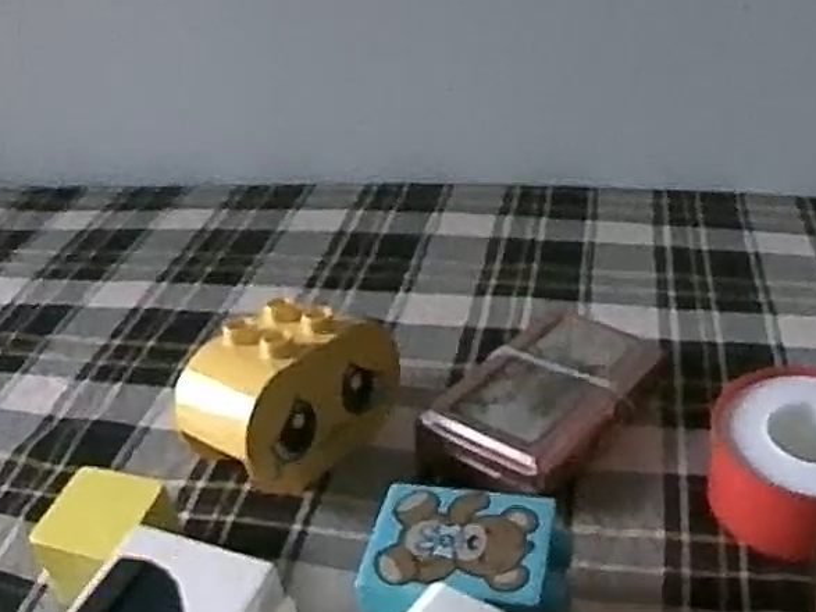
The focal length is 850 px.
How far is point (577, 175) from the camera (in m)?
0.411
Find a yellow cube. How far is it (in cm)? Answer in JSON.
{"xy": [99, 530], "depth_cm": 18.5}
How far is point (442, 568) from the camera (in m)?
0.170
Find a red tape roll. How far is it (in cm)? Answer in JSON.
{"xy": [808, 461], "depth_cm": 22.4}
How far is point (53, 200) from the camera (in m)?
0.417
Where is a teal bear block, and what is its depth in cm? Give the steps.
Location: (467, 558)
Edge pixels: (363, 548), (567, 603)
Size in pixels = sqrt((567 - 363)^2 + (603 - 548)^2) = 211 px
Real size: about 4.5 cm
Depth = focal length * real size / size in pixels = 850 * 4.5 / 211 = 18.1 cm
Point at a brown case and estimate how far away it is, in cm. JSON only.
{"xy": [544, 412], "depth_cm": 23.8}
